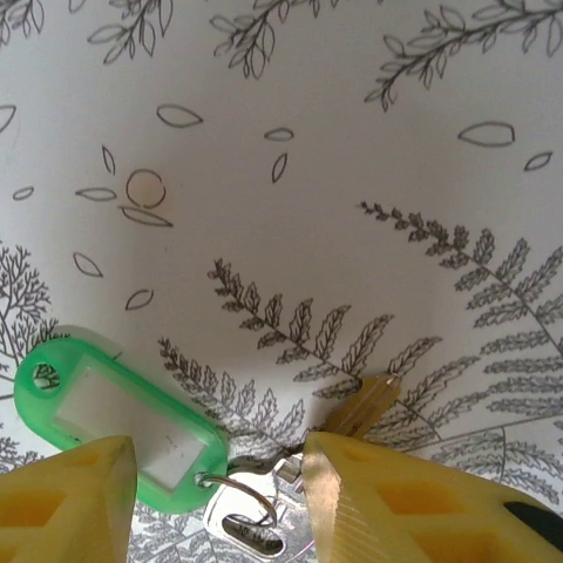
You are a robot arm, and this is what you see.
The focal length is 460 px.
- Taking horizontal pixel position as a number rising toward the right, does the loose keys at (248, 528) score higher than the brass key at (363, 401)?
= no
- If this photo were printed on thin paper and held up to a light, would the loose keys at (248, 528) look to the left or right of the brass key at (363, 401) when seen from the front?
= left
